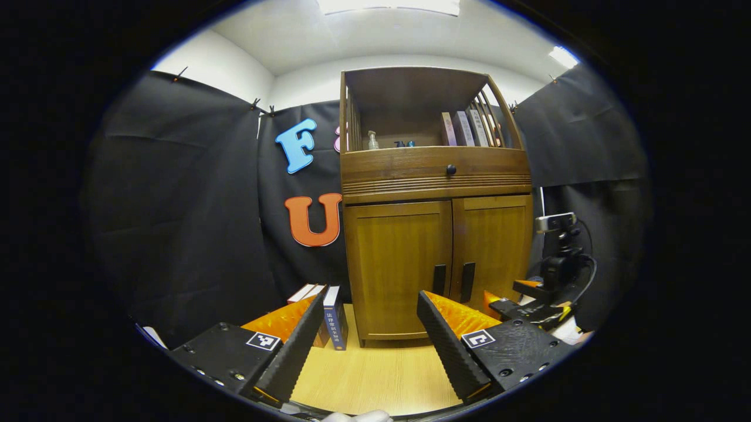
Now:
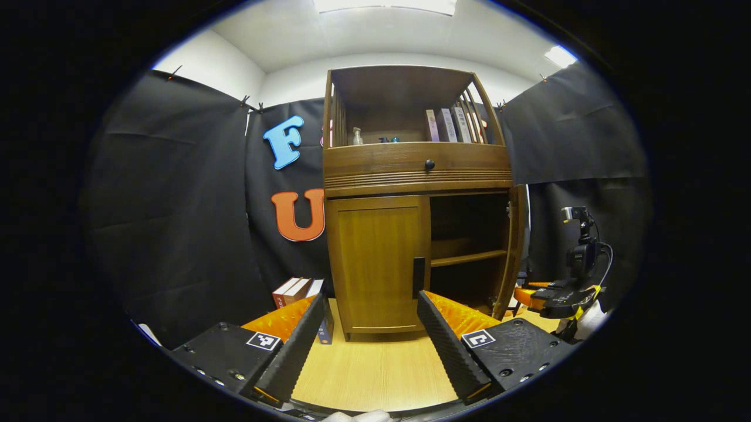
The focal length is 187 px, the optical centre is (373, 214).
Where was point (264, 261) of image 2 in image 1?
[278, 267]
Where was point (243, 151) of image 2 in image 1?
[255, 155]
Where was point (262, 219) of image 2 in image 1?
[275, 224]
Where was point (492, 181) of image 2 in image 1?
[512, 186]
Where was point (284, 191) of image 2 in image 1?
[297, 195]
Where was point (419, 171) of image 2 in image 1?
[439, 176]
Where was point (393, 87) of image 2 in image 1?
[407, 89]
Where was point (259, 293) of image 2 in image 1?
[272, 300]
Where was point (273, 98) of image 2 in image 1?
[284, 101]
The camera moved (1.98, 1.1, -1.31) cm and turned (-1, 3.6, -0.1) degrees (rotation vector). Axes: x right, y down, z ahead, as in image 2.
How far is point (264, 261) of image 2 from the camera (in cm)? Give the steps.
In image 1: (278, 267)
Lens distortion: too large to triangulate
Depth by eye ≈ 90.2 cm
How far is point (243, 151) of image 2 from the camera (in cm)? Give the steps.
In image 1: (255, 155)
Lens distortion: too large to triangulate
Depth by eye ≈ 79.0 cm
